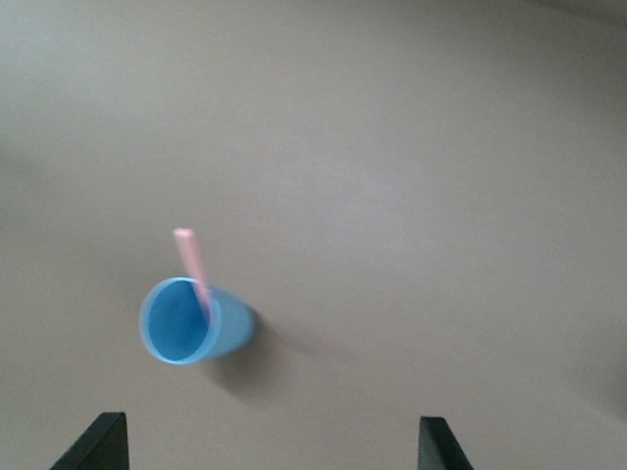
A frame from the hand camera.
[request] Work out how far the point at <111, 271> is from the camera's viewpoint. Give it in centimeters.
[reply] Approx. 59.6cm.
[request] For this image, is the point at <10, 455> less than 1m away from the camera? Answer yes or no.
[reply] Yes.
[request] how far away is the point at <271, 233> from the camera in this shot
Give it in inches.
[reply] Approx. 21.3in.
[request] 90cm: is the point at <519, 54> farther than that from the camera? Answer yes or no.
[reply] No.
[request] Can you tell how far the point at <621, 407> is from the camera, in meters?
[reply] Approx. 0.413m.
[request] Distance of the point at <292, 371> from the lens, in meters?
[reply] Approx. 0.507m.
